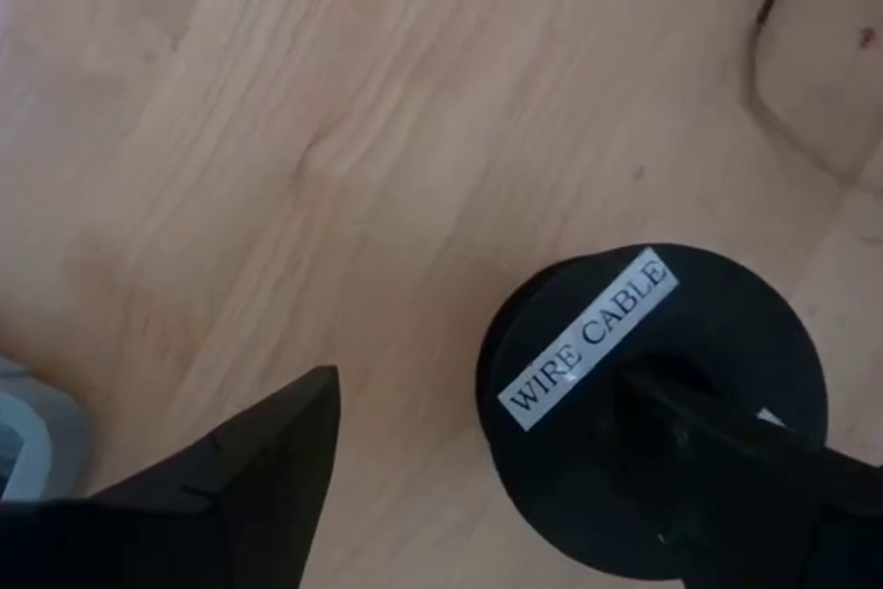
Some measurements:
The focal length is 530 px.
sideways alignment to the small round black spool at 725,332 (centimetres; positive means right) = 4.8
